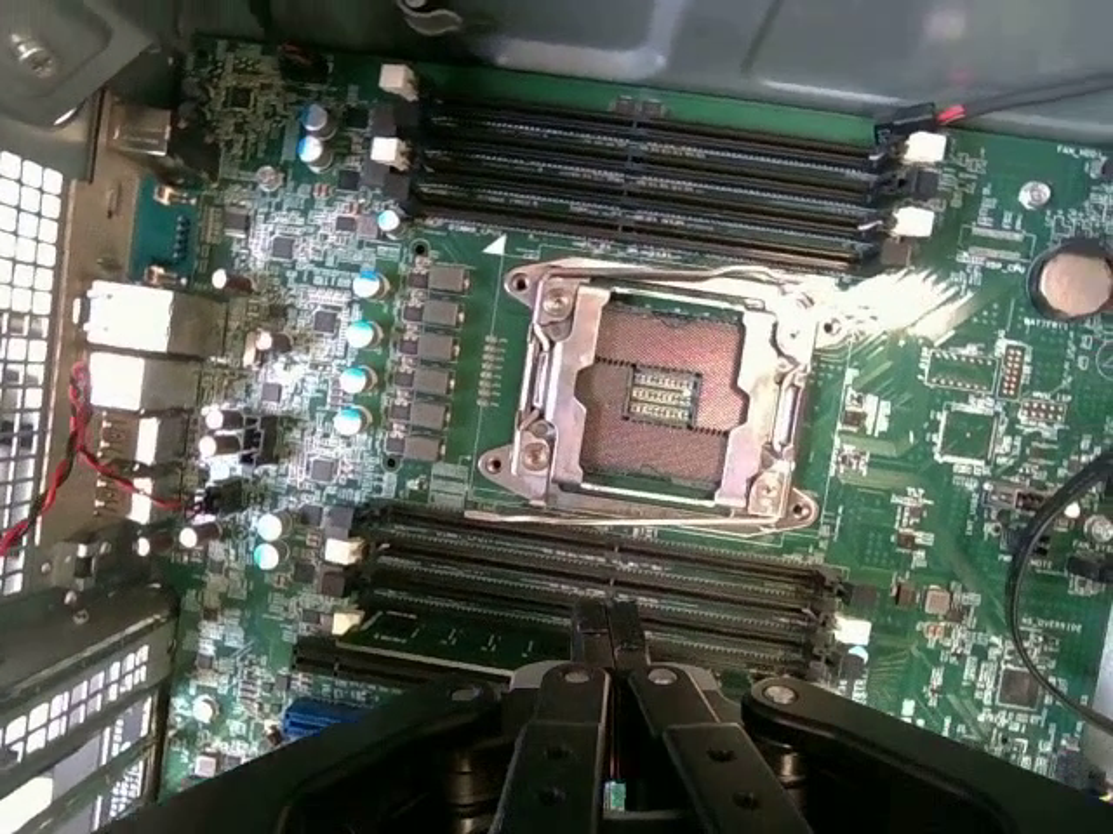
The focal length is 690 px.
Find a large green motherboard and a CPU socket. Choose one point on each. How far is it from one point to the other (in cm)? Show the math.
Large green motherboard: at (960, 400), depth ≈ 20.2 cm
CPU socket: at (666, 377), depth ≈ 20.5 cm
Offset across the image ≈ 8.7 cm
Depth offset = 20.5 - 20.2 = 0.3 cm
Total distance = √(offset across the image² + depth offset²) = √(8.7² + 0.3²) = 8.7 cm
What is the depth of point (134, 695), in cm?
20.3
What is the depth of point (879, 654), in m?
0.207
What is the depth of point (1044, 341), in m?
0.200
